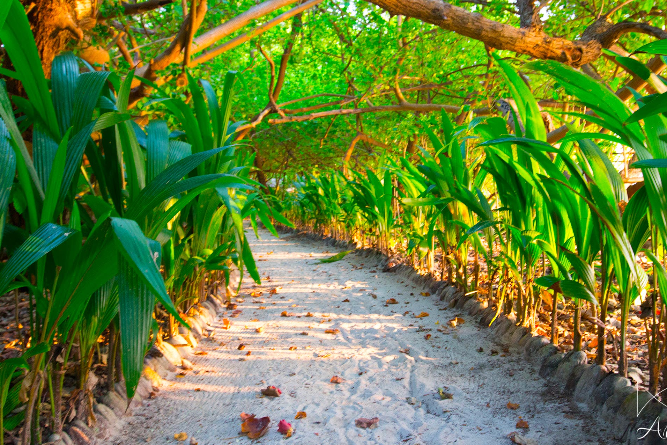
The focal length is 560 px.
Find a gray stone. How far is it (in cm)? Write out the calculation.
Position in the image: (635, 413)
Endpoints: (612, 432), (655, 399)
Span in the image = √((655 - 612)² + (432 - 399)²) = 54 px
Physical span ≈ 18.7 cm
Depth = focal length · physical span / span in the image = 560 · 18.7 / 54 = 193.9 cm
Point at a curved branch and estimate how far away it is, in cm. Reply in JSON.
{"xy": [618, 29], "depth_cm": 342.5}
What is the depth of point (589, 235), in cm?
231.3
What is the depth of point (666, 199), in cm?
183.4
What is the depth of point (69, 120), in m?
1.858
